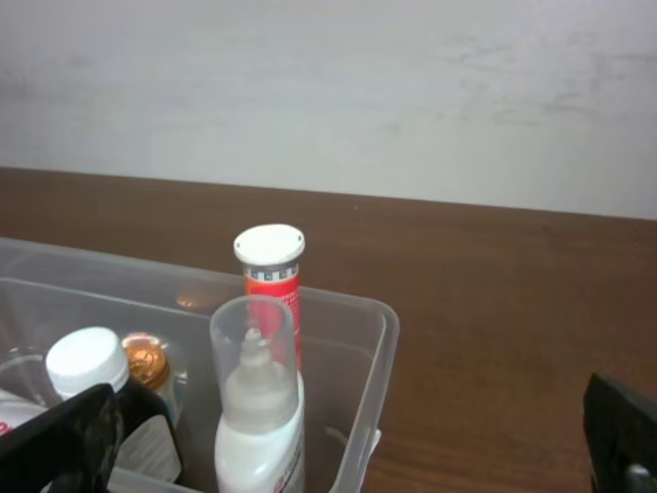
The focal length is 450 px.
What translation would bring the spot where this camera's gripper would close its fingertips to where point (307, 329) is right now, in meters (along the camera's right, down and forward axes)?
(-0.014, 0.015, 0.171)

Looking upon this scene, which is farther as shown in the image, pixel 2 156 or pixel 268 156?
pixel 2 156

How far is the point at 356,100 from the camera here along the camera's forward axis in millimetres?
568

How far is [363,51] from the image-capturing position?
0.538 meters

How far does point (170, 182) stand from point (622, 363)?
0.612 meters

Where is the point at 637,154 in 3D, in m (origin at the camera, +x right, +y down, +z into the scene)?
(0.374, -0.112, 0.528)

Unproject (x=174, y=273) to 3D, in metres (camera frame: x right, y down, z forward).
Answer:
(-0.097, 0.017, 0.281)

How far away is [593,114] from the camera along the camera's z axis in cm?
51.7

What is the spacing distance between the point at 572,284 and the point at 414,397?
0.760 ft

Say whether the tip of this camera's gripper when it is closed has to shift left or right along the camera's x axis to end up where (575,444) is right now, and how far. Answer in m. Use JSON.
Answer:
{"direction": "right", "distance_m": 0.157}

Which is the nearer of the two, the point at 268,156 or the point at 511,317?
the point at 511,317

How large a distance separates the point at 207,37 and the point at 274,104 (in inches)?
4.63

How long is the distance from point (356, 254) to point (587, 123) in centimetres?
32.1

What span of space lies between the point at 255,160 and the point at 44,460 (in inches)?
23.36

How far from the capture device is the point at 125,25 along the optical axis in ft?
1.918

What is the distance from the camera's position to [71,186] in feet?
2.199

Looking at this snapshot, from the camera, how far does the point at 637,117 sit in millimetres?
508

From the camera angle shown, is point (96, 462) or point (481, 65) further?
point (481, 65)

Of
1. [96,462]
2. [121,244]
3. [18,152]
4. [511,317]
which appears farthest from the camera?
[18,152]

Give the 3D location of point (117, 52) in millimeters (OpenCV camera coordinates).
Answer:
(-289, -264, 605)

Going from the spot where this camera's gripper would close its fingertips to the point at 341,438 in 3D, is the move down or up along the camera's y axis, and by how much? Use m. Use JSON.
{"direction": "down", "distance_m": 0.090}

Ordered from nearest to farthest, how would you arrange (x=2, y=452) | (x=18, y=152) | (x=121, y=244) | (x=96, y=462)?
1. (x=2, y=452)
2. (x=96, y=462)
3. (x=121, y=244)
4. (x=18, y=152)

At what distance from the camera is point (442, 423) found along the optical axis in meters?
0.297

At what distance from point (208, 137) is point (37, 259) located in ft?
1.204

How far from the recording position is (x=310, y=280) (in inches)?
17.69

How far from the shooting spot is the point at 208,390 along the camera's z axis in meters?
0.324

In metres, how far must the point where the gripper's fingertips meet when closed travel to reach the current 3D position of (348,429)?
0.212
